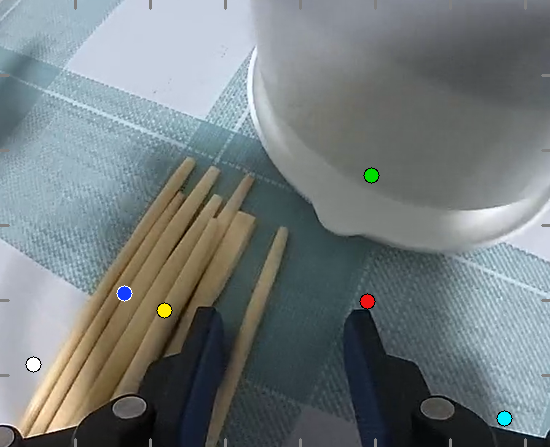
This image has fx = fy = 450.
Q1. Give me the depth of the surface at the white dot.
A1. 0.122 m

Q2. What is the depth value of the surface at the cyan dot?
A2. 0.114 m

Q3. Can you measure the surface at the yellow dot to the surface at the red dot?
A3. 0.059 m

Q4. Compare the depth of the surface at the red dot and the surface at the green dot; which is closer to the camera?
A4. the surface at the green dot

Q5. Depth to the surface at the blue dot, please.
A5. 0.129 m

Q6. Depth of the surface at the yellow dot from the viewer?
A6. 0.127 m

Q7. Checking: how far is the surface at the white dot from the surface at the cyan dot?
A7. 0.146 m

